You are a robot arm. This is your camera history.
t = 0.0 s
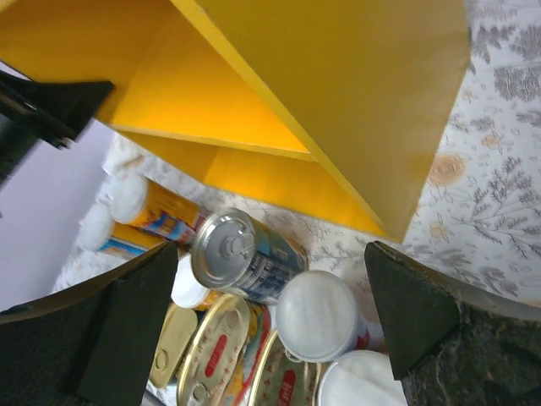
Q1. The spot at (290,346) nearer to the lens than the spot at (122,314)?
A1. No.

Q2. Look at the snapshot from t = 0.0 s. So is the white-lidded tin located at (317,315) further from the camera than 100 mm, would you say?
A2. Yes.

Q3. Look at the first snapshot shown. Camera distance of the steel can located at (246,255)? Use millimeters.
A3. 318

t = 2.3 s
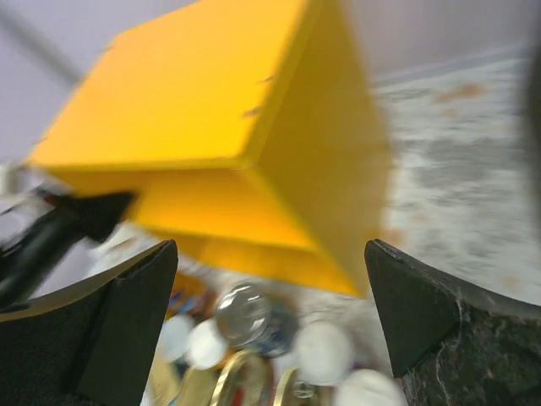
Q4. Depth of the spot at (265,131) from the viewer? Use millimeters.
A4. 236

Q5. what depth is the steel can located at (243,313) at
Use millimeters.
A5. 434

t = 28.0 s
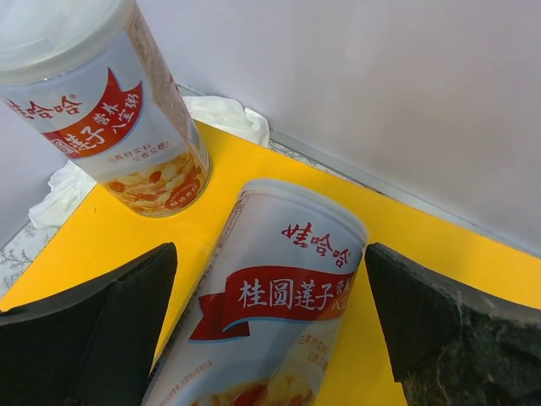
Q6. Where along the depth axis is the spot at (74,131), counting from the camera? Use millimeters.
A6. 130

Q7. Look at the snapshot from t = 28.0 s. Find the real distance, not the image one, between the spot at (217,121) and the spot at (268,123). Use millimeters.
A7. 99

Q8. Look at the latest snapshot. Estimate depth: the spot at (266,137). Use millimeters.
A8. 645

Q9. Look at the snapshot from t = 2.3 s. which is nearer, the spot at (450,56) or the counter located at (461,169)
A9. counter located at (461,169)

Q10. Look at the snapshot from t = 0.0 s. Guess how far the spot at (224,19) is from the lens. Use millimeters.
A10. 129

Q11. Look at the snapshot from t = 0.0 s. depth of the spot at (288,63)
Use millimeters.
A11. 161

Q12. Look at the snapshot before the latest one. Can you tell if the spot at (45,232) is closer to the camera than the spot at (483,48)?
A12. Yes.

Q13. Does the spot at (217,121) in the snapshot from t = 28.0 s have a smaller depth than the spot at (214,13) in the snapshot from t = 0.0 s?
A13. No.

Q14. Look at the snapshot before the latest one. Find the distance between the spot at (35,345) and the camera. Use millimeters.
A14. 62

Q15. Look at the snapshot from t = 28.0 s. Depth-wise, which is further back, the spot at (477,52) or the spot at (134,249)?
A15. spot at (477,52)

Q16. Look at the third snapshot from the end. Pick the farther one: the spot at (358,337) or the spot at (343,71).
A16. spot at (358,337)

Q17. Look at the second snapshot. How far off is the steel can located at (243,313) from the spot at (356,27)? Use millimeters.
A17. 530

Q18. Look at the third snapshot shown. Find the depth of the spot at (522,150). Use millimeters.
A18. 383

